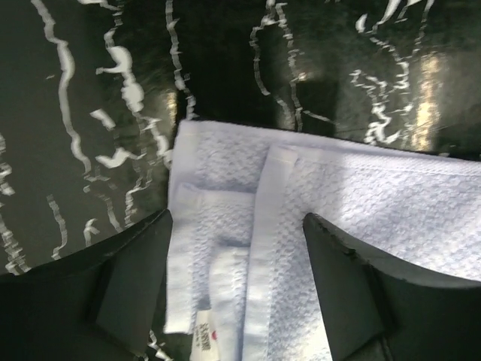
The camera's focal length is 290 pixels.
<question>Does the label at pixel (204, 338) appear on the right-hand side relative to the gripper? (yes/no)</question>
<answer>no</answer>
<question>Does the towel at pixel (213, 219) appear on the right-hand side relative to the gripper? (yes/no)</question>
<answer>no</answer>
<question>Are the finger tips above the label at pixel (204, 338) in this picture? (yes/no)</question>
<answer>yes</answer>
